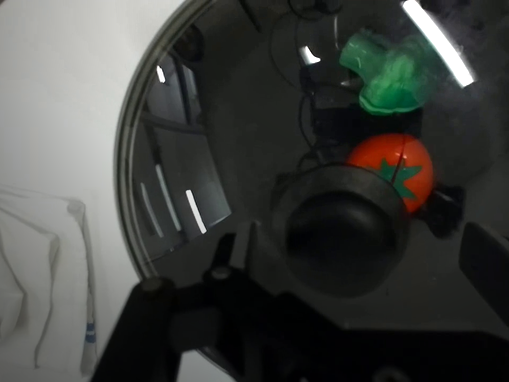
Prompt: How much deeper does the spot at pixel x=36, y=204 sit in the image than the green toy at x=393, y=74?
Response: Roughly 11.5 centimeters farther from the camera.

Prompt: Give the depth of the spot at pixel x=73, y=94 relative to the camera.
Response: About 33.9 centimeters.

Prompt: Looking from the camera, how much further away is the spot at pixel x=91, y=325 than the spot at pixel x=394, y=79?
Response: The gap is 14.4 centimeters.

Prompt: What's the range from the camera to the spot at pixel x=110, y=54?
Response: Roughly 32.2 centimeters.

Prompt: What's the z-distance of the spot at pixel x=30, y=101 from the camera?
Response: About 35.1 centimeters from the camera.

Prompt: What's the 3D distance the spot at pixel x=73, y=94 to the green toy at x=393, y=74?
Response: My estimate is 25.9 centimeters.

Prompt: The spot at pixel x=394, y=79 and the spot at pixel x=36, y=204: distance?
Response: Estimated: 32.4 centimeters.

